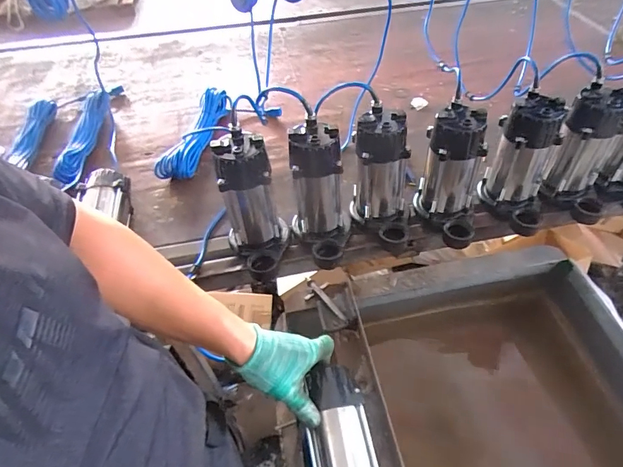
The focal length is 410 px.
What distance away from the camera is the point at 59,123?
3.656ft

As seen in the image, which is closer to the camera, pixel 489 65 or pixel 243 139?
pixel 243 139

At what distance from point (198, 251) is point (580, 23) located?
1485 mm

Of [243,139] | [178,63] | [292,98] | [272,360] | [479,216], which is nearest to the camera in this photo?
[272,360]

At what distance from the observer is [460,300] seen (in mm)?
792

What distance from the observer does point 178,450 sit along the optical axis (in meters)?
0.342

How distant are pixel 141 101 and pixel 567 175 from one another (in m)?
1.100

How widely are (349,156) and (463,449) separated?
2.204 feet

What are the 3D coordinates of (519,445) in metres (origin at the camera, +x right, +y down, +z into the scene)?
(0.362, 0.368, 0.699)

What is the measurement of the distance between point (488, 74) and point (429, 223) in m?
0.615

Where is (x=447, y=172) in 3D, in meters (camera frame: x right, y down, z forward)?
(0.271, -0.121, 0.804)

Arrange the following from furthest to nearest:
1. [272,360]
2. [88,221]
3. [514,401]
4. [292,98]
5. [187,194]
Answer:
[292,98], [187,194], [514,401], [272,360], [88,221]

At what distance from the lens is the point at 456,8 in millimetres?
1489

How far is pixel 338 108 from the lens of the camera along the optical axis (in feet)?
3.573

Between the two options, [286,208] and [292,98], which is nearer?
[286,208]

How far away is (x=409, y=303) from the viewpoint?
770 mm

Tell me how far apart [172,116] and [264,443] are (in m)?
0.990

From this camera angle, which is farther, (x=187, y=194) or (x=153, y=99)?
(x=153, y=99)

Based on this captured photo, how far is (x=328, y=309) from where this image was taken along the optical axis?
0.698m

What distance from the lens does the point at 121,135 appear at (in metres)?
1.101

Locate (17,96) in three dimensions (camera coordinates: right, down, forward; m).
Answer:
(-0.861, -0.402, 1.231)

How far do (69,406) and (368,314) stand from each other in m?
0.574

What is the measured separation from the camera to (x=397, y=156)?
0.692m
